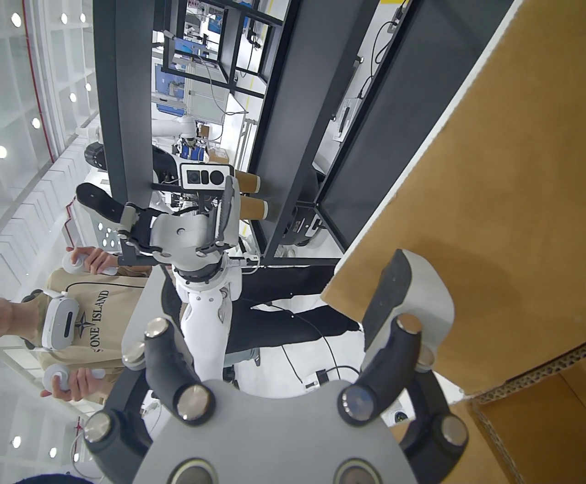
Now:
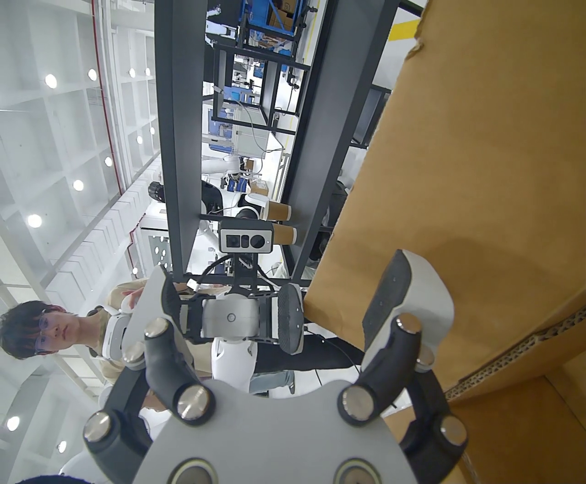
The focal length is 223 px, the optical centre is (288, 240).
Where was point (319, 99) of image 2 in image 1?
[297, 52]
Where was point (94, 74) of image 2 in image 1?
[19, 19]
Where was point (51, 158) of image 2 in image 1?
out of view
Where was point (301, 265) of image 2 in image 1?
[275, 243]
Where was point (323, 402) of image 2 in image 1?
on the gripper
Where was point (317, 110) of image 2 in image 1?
[294, 66]
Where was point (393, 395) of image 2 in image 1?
on the gripper
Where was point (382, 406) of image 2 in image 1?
on the gripper
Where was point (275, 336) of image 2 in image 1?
moved
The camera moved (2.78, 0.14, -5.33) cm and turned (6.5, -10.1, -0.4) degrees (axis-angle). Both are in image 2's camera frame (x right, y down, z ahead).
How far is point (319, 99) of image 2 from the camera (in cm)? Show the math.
Match in image 1: (297, 52)
Lens distortion: too large to triangulate
Depth ≈ 55.7 cm
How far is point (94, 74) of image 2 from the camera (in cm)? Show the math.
Match in image 1: (19, 19)
Lens distortion: too large to triangulate
Depth ≈ 361.4 cm
